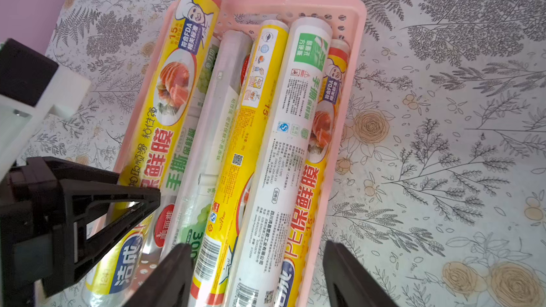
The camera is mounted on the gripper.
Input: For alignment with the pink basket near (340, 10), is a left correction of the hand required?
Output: No.
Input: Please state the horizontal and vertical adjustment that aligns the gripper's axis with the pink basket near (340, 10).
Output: It's 0.087 m right and 0.094 m up in the gripper's frame.
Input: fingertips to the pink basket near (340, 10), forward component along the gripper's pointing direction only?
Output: Around 0.198 m forward.
